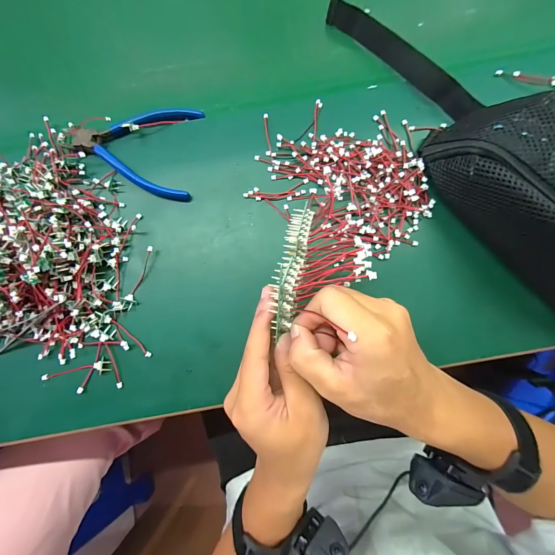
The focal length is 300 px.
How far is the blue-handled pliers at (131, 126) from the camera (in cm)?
31.3
